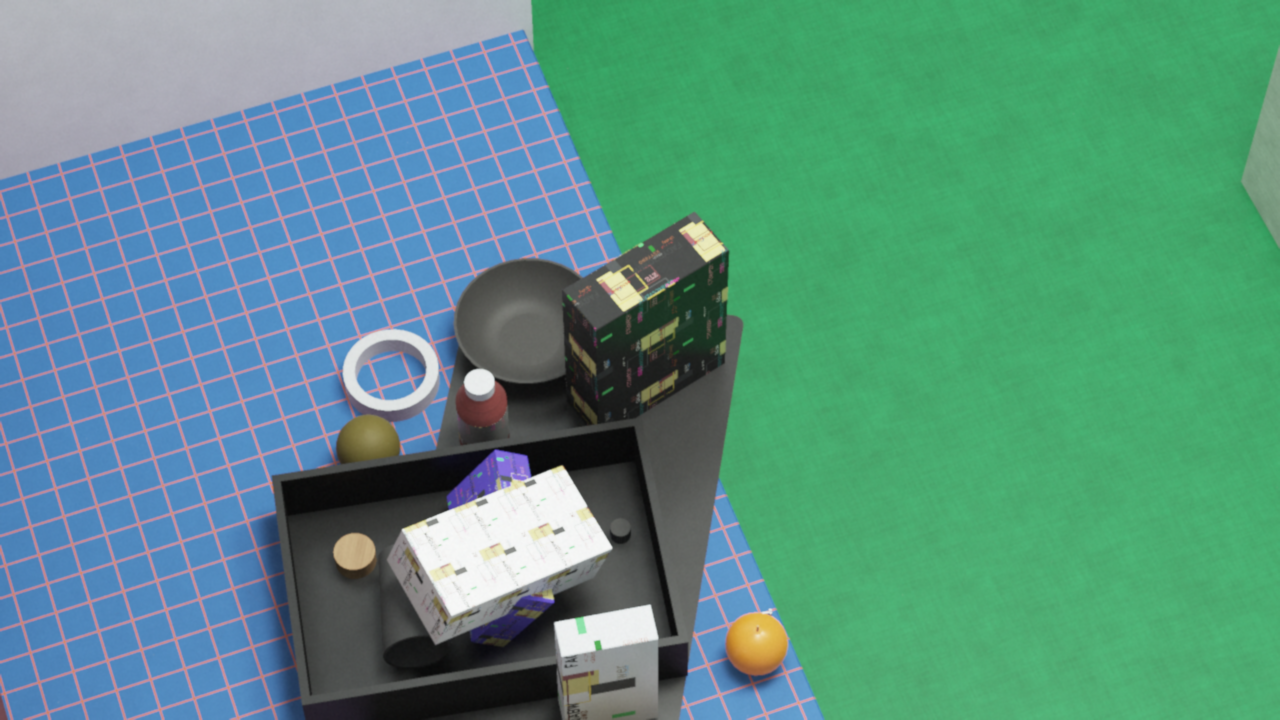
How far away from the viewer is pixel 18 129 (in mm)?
3322

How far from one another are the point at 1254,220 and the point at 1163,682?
768 mm

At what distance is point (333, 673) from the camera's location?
3.06 metres

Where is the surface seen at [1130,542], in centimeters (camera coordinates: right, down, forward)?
(66.7, 24.8, 416.6)

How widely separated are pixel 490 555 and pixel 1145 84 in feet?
6.37

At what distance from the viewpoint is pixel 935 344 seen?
4.34 metres

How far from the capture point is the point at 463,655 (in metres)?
3.07

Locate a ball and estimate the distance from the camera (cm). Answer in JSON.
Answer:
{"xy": [367, 440], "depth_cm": 312.8}

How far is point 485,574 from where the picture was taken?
116.25 inches

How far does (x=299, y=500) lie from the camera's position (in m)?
3.13

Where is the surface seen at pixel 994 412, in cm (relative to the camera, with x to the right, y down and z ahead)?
(49.5, 7.3, 427.6)

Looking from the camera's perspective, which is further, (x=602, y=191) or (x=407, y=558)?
(x=602, y=191)

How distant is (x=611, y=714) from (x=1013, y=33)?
1.92 meters

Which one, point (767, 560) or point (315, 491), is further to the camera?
point (767, 560)

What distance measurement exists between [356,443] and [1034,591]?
1.31m

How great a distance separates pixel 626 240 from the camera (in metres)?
4.43

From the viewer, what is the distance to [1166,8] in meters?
4.66

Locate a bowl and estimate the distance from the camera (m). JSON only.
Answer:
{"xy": [515, 320], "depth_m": 3.276}

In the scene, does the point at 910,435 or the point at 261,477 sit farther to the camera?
the point at 910,435
